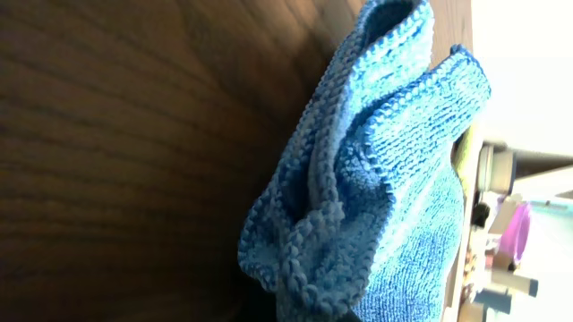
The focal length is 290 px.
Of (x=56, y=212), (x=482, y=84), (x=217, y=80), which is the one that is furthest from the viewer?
(x=482, y=84)

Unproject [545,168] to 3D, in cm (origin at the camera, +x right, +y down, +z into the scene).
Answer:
(106.2, 2.8, 118.8)

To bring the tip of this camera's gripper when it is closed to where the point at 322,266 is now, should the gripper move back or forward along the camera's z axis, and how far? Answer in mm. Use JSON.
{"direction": "back", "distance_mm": 28}

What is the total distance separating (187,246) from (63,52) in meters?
0.046

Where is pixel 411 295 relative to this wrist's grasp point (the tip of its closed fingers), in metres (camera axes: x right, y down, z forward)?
(0.047, 0.016, 0.012)

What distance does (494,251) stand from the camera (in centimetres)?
151.9

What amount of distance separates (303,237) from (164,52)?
0.164 ft

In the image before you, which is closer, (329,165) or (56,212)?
(56,212)

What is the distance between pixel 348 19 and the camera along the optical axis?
0.124 meters

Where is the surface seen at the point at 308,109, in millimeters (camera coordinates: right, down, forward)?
(6, -16, 92)

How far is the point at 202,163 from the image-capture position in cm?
7.1

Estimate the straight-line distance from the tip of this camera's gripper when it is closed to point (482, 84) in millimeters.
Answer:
89

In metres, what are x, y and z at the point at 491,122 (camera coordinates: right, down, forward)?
(0.659, -0.129, 0.939)

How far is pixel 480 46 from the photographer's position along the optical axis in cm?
59.5

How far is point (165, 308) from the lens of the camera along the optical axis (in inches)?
2.63

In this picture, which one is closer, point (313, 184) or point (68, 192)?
point (68, 192)

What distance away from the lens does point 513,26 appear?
529mm

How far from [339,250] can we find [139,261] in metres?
0.045

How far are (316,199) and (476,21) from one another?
2.060ft

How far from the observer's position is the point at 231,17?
0.239ft

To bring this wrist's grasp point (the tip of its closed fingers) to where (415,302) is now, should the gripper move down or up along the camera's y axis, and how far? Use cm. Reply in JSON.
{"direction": "down", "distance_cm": 1.9}

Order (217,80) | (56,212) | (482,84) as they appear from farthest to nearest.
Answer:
(482,84) → (217,80) → (56,212)

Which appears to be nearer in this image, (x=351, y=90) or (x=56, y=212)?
(x=56, y=212)

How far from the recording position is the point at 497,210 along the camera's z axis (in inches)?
43.69

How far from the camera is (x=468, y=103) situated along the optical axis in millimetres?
95

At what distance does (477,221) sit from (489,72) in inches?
27.30

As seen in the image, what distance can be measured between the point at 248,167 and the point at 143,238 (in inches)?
1.31
